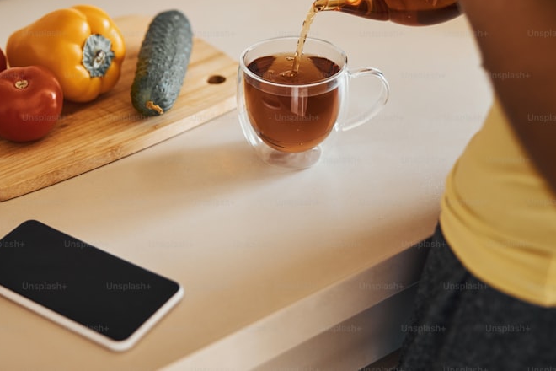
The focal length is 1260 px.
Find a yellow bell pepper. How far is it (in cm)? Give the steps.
Pixel: (72, 50)
Opposite edges: (11, 35), (121, 61)
Size in pixels = √((121 - 11)² + (61 - 35)²) = 113 px
Real size ≈ 10.0 cm
Depth = focal length · real size / size in pixels = 1260 · 10.0 / 113 = 111.5 cm
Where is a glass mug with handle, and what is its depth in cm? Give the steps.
Pixel: (299, 99)
Opposite edges: (237, 110), (387, 82)
Size in pixels = √((387 - 237)² + (110 - 82)²) = 153 px
Real size ≈ 12.5 cm
Depth = focal length · real size / size in pixels = 1260 · 12.5 / 153 = 102.9 cm
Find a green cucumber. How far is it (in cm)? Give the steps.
Pixel: (162, 63)
Opposite edges: (147, 115), (177, 10)
Size in pixels = √((177 - 147)² + (115 - 10)²) = 109 px
Real size ≈ 9.6 cm
Depth = focal length · real size / size in pixels = 1260 · 9.6 / 109 = 111.0 cm
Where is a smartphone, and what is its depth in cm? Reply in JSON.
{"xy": [76, 284], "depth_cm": 91.0}
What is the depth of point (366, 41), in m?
1.25
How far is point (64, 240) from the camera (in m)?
0.95
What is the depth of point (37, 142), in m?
1.06
